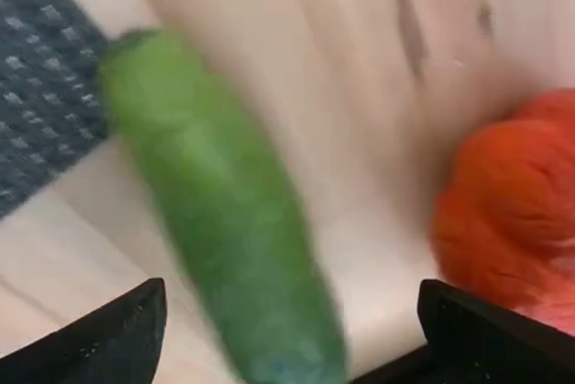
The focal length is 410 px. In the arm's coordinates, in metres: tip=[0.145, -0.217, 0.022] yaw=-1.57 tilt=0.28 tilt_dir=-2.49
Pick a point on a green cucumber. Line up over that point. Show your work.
Green cucumber: pixel (225, 247)
Where the gripper would land: (298, 295)
Offset right in the picture: about -0.019 m
Offset up in the picture: about 0.020 m
Picture right, in the arm's axes = (cos(yaw), sin(yaw)) = (cos(-1.57), sin(-1.57)) = (0.001, -1.000)
Picture up, in the arm's axes = (-sin(yaw), cos(yaw)) = (1.000, 0.001)
Move = offset right * picture right + offset up * picture up = -0.019 * (0.001, -1.000) + 0.020 * (1.000, 0.001) = (0.020, 0.019) m
Target = tip + move = (0.145, -0.217) + (0.020, 0.019) = (0.165, -0.198) m
Length of the move = sqrt(0.020^2 + 0.019^2) = 0.028 m
Lined up already (within 0.02 m)? 0.028 >= 0.02, so no
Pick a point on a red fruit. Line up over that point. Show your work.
Red fruit: pixel (542, 233)
Where the gripper would land: (298, 295)
Offset right in the picture: about 0.056 m
Offset up in the picture: about 0.020 m
Picture right, in the arm's axes = (cos(yaw), sin(yaw)) = (cos(-1.57), sin(-1.57)) = (0.001, -1.000)
Picture up, in the arm's axes = (-sin(yaw), cos(yaw)) = (1.000, 0.001)
Move = offset right * picture right + offset up * picture up = 0.056 * (0.001, -1.000) + 0.020 * (1.000, 0.001) = (0.020, -0.056) m
Target = tip + move = (0.145, -0.217) + (0.020, -0.056) = (0.165, -0.273) m
Length of the move = sqrt(0.020^2 + (-0.056)^2) = 0.059 m
Lined up already (within 0.02 m)? 0.059 >= 0.02, so no
